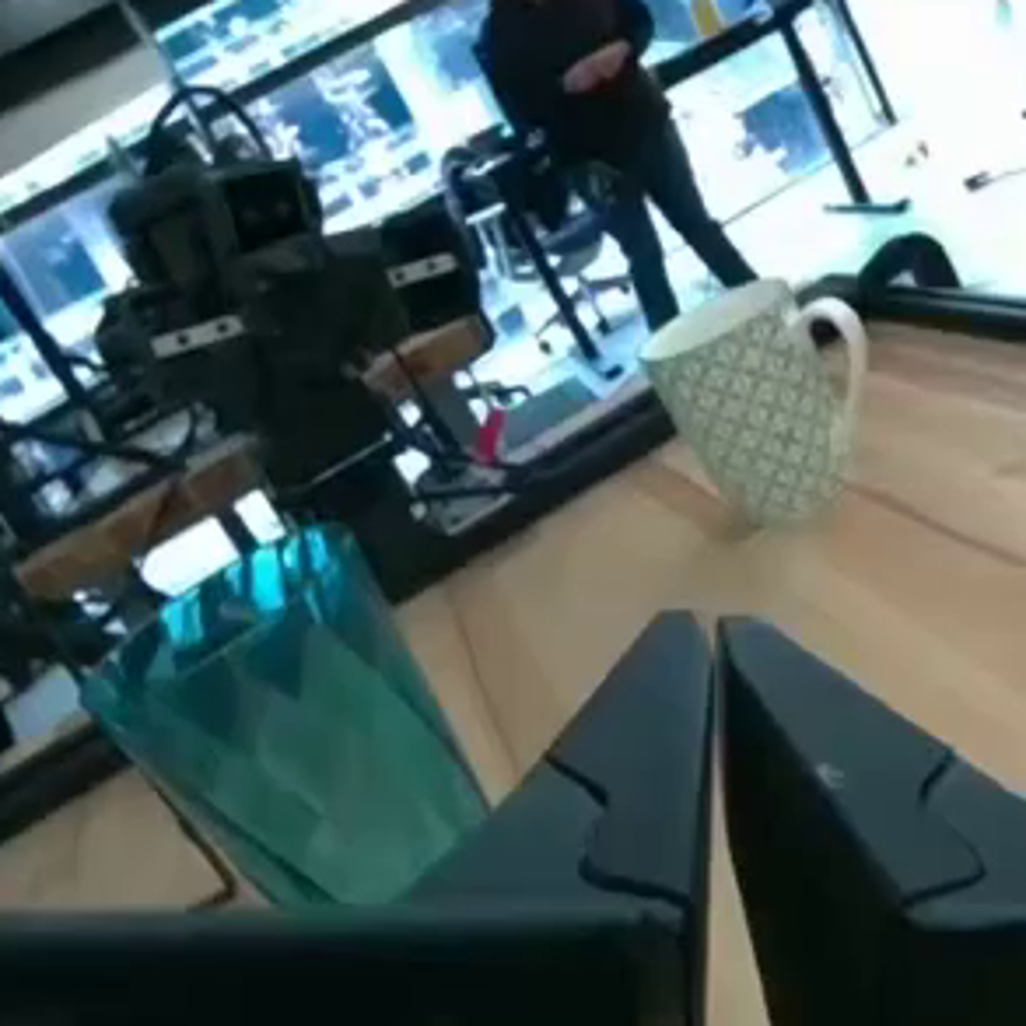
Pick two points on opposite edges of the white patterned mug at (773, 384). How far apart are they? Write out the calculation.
Real span ≈ 11.9 cm
Edge pixels: (725, 296), (835, 495)
Span in the image = √((835 − 725)² + (495 − 296)²) = 227 px
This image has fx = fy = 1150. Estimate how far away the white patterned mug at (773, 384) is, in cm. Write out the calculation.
Distance from the camera = focal length × real span ÷ span in the image = 1150 × 11.9 ÷ 227 = 60.3 cm
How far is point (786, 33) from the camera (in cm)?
448.2
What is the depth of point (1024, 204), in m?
3.942
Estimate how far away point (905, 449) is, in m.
0.597
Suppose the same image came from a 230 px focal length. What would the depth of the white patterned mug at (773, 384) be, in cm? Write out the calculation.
Distance from the camera = focal length × real span ÷ span in the image = 230 × 11.9 ÷ 227 = 12.1 cm
